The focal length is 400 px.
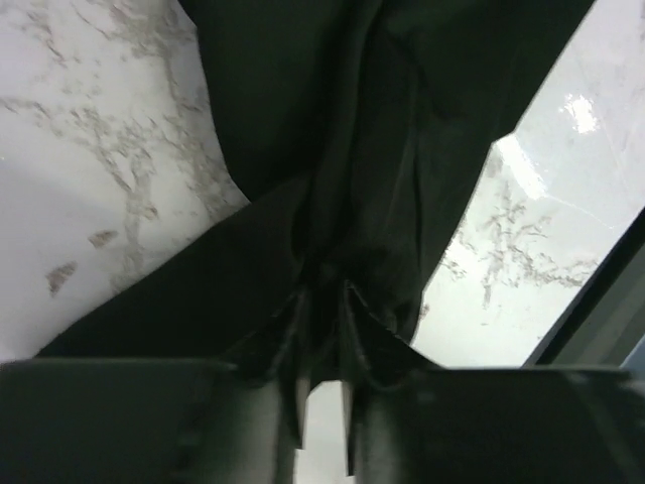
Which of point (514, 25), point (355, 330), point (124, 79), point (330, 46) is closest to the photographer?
point (355, 330)

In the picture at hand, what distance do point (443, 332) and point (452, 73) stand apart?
0.512 feet

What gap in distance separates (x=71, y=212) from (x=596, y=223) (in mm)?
330

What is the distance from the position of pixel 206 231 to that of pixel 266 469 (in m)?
0.110

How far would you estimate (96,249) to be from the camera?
0.468ft

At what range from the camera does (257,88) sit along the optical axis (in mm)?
143

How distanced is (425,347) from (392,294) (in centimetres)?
9.0

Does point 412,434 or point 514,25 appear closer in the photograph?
point 412,434

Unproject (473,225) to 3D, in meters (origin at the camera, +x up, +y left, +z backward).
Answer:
(0.011, -0.085, -0.231)

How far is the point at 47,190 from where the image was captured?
13.0 cm

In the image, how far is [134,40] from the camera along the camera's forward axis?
12.6 centimetres

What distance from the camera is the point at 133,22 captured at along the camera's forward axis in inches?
4.90

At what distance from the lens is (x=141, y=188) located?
143 mm

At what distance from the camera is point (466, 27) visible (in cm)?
17.2

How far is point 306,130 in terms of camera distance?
158 mm

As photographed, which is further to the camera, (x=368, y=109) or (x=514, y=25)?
(x=514, y=25)

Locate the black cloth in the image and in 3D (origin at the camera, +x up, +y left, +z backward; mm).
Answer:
[333, 152], at (35, -2, -154)

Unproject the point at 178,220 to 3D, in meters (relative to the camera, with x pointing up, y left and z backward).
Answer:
(0.009, 0.058, -0.153)
